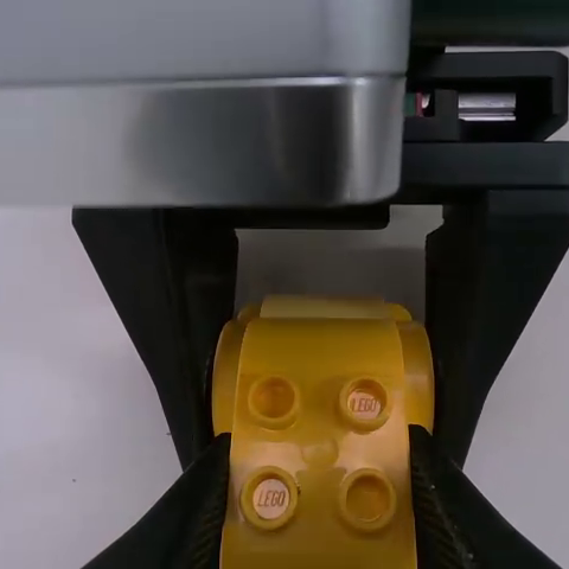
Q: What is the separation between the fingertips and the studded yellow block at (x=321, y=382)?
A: Roughly 0.7 in
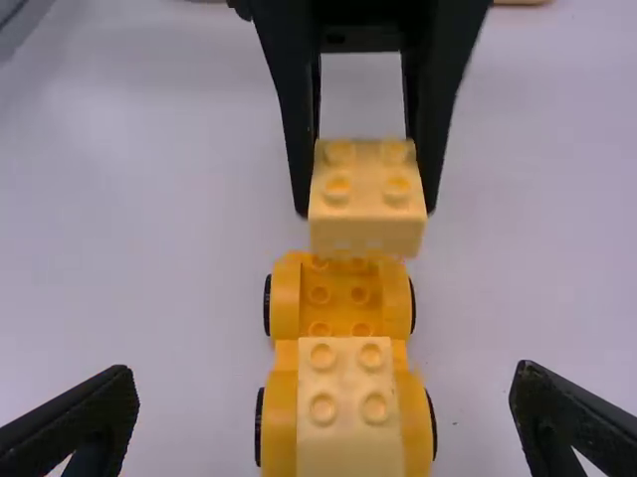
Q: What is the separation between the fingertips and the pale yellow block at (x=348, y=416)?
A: Roughly 1.2 in
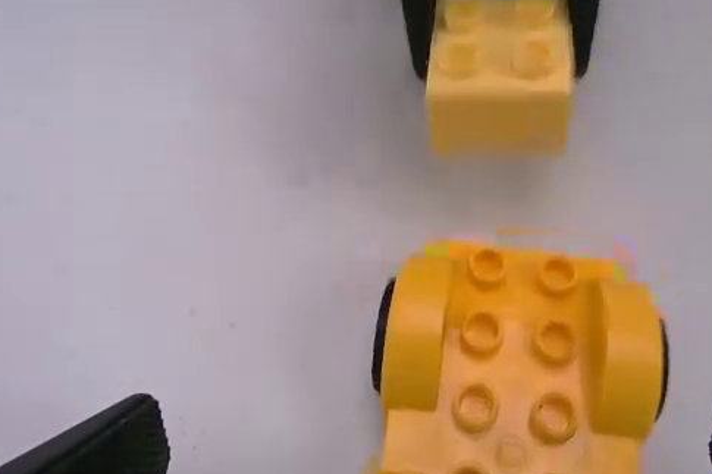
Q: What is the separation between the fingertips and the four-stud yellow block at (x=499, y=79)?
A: Roughly 2.9 in
